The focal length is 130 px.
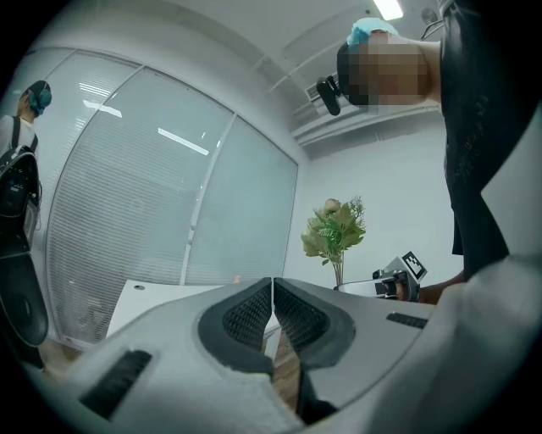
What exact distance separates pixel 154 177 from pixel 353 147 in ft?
7.43

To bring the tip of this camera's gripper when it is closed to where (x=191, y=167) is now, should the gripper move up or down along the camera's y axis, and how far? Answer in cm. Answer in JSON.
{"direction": "up", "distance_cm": 42.4}

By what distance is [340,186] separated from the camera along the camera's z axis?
1.47 metres

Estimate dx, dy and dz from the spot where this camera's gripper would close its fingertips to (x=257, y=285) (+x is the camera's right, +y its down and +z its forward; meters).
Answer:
(-0.019, 0.001, -0.018)

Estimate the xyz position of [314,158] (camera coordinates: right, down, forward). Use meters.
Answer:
(0.692, -0.937, 1.905)

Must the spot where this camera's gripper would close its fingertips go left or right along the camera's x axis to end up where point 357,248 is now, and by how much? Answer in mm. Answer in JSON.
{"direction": "right", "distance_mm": 854}

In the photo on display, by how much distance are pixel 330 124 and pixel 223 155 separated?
1495 mm

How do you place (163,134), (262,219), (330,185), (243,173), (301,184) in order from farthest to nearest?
1. (301,184)
2. (330,185)
3. (262,219)
4. (243,173)
5. (163,134)

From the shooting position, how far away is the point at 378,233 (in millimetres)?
1048

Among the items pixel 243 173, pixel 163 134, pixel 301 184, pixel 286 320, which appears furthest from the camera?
pixel 301 184

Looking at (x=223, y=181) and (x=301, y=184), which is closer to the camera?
(x=223, y=181)

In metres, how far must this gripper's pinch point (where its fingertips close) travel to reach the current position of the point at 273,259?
1.33

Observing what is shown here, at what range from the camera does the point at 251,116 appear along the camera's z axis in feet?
4.11

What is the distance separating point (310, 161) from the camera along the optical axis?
1.93m

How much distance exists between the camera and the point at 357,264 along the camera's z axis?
1066mm

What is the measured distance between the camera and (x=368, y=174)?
128.7cm

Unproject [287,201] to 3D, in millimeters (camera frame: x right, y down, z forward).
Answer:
(199, -186, 1593)

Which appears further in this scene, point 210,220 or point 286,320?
point 210,220

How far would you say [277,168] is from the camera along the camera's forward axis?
149.6 cm

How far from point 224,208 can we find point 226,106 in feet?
3.42

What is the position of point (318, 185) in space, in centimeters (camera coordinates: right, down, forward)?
(64.8, -42.5, 167.4)

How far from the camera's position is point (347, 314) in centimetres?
4.8

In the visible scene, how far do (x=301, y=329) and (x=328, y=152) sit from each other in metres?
2.19

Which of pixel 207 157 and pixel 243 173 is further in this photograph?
pixel 243 173

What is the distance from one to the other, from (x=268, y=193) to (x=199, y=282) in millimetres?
1056

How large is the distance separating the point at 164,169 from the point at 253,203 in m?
0.80

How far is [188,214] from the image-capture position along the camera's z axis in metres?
0.83
